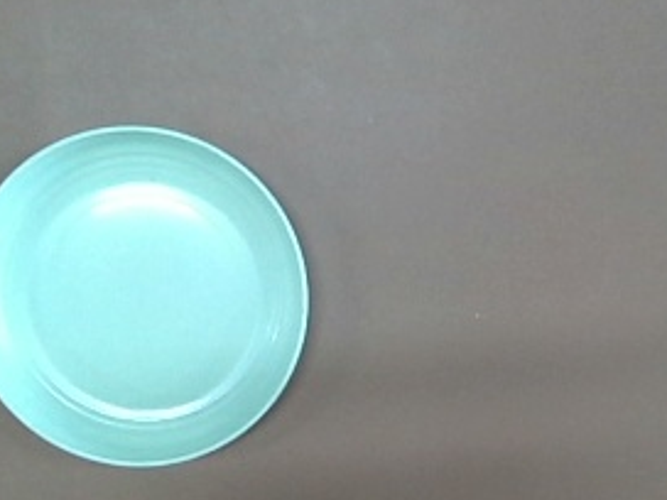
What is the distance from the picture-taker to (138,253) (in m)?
0.570

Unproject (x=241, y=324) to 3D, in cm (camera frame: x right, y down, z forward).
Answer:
(-5.5, 4.6, 57.1)

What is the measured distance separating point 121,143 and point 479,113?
0.688 feet

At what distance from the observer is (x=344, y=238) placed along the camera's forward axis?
0.575 meters

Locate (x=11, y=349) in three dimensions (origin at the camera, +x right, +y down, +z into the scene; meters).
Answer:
(-0.190, 0.059, 0.565)

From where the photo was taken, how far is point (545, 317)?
577 mm

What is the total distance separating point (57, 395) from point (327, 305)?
0.171 meters

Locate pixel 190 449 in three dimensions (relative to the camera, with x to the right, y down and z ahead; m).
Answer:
(-0.084, 0.119, 0.558)

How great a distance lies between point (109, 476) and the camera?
23.01 inches

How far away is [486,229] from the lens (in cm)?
57.4

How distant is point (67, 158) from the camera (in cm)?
55.7

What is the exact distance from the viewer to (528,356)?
579 millimetres

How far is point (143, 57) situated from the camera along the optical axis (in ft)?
1.867

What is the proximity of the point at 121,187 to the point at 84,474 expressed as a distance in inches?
7.03

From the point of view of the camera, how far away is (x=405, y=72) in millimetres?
569

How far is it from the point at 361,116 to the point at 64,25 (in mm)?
180

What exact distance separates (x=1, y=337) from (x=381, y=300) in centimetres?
22.6

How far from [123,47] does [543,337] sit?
0.996 ft
